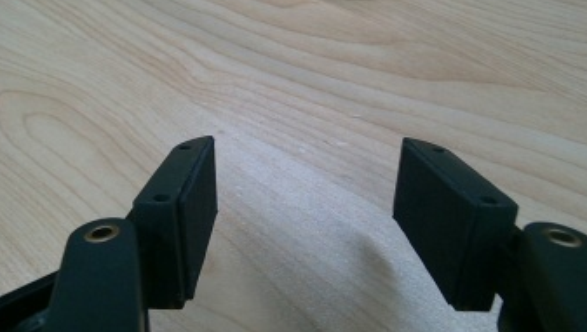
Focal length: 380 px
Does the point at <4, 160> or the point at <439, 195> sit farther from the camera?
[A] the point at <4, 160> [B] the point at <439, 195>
[A] the point at <4, 160>
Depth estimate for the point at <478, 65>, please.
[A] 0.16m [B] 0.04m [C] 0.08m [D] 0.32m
[A] 0.16m
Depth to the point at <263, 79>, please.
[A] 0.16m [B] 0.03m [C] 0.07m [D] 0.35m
[A] 0.16m
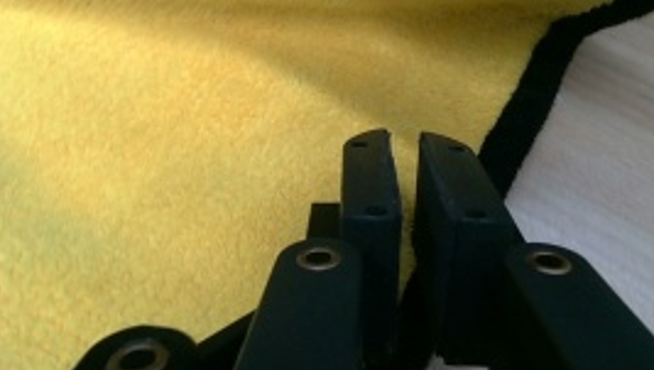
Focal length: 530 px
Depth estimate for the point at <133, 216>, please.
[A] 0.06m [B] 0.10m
[B] 0.10m
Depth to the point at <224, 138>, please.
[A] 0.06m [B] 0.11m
[B] 0.11m
